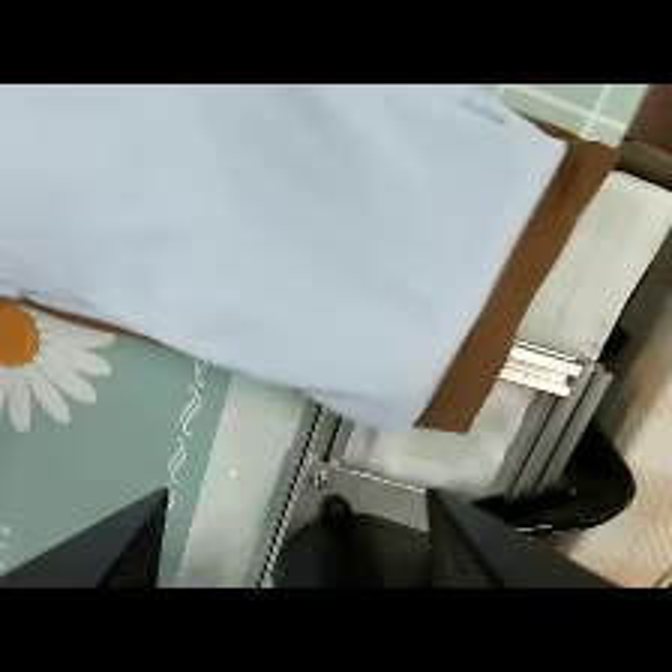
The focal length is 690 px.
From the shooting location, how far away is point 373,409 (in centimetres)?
42.4

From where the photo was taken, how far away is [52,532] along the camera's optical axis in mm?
485

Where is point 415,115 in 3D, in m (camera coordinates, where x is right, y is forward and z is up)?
(0.066, 0.369, 0.138)

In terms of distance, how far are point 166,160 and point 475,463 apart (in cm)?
27.8

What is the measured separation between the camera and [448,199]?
15.08 inches

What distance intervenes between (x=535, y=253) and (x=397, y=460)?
161 millimetres

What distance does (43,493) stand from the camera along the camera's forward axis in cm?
47.4

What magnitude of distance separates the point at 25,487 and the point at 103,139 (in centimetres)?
24.2

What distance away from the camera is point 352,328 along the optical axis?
40.4 cm

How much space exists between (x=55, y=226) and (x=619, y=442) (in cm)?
38.5

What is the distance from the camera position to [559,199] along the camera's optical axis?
38.9 cm

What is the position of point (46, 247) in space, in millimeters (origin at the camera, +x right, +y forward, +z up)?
(-140, 394, 72)

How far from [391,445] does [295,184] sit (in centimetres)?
18.6

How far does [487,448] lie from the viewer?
46.3cm

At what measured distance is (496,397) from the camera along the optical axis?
1.474ft

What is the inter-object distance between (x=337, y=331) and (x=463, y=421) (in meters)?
0.105

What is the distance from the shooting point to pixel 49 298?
0.408 m

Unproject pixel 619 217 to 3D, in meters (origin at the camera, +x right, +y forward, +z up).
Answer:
(0.194, 0.408, 0.092)
